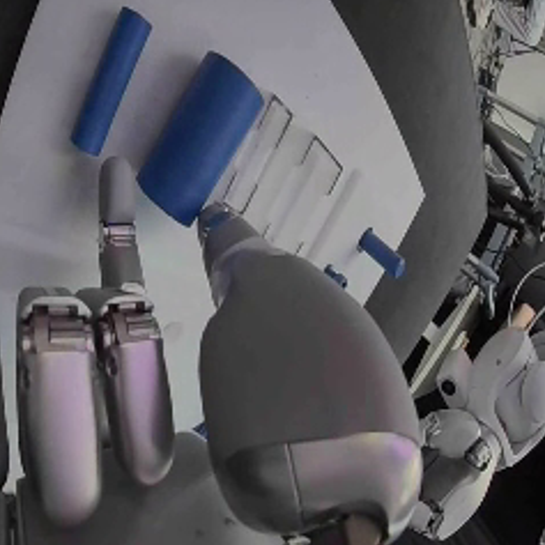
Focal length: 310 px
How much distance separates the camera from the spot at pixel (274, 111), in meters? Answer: roughly 0.161 m
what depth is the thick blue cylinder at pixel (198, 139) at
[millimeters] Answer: roughly 123 mm
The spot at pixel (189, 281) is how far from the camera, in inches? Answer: roughly 7.6 in
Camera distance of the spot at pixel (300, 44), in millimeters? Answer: roughly 164 mm
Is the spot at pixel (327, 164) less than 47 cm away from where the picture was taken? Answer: yes
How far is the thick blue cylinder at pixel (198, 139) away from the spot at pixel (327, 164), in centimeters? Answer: roughly 9.7 cm
